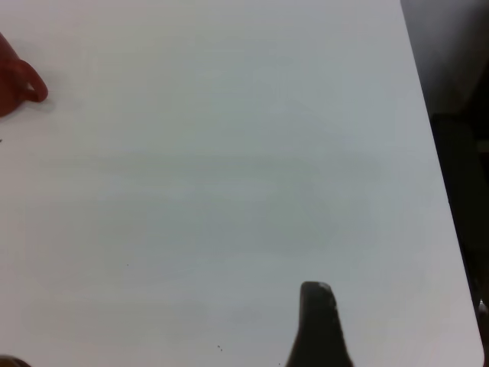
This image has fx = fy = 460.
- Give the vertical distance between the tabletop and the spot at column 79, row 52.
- around 0.000 meters
